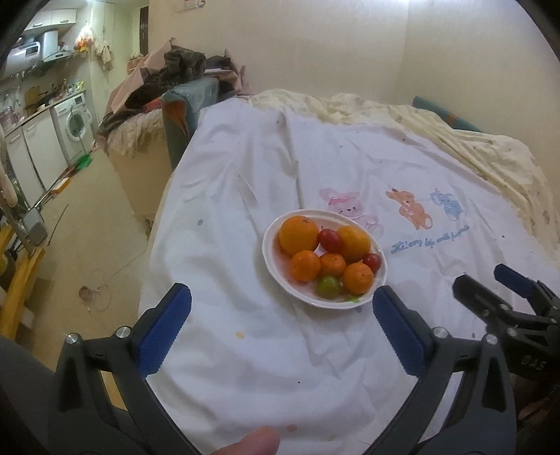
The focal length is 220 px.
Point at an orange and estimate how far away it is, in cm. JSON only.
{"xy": [298, 234], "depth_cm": 30.7}
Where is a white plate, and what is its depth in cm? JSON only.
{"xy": [277, 259], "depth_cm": 31.1}
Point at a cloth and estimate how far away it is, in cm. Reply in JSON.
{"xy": [253, 357], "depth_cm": 20.4}
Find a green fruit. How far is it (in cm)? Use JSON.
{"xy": [329, 288], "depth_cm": 27.3}
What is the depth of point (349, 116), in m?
0.95
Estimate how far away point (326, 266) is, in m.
0.29
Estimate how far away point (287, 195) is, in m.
0.43
